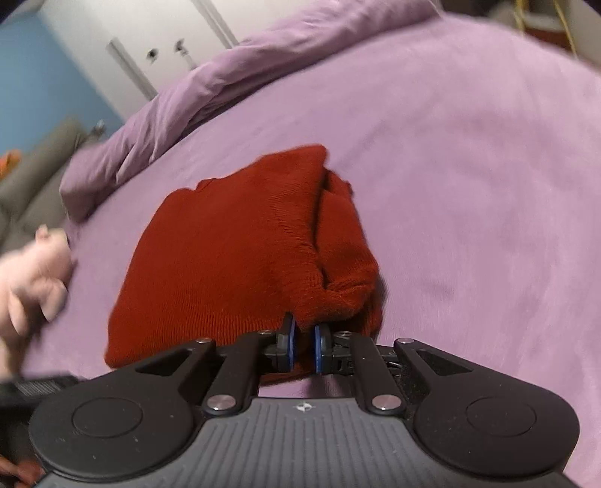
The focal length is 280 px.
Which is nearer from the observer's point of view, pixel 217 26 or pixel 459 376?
pixel 459 376

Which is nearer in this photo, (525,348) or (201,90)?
(525,348)

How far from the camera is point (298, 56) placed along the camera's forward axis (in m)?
0.625

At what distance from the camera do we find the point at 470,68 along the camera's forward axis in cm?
27.3

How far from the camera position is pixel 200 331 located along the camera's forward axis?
14.3cm

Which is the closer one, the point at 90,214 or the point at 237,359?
the point at 237,359

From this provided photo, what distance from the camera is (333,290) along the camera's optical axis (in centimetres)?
13.2

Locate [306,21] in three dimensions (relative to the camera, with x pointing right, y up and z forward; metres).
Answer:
(0.005, 0.679, 0.607)

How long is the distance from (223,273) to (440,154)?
0.197m

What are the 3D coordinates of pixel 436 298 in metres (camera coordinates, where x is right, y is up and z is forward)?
(0.072, -0.024, 0.141)

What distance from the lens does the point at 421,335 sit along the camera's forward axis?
134 millimetres

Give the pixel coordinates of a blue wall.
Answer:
(41, 75)

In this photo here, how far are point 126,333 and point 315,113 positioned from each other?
37.3 cm

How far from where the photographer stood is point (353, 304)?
0.127 m

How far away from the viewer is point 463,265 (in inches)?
5.66

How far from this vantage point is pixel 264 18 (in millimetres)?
1451

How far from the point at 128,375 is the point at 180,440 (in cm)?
2.9

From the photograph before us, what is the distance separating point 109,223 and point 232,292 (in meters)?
0.713
